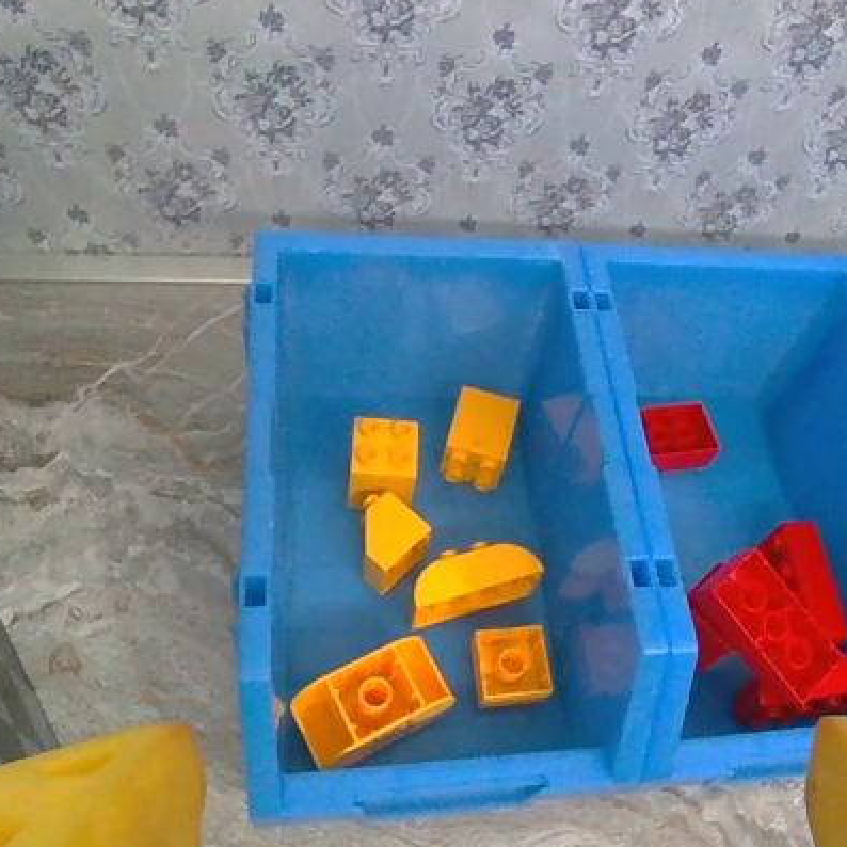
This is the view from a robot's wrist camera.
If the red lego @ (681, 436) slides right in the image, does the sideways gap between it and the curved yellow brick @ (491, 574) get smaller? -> No.
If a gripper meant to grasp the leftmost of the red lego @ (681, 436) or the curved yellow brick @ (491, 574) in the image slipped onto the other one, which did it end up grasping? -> The red lego.
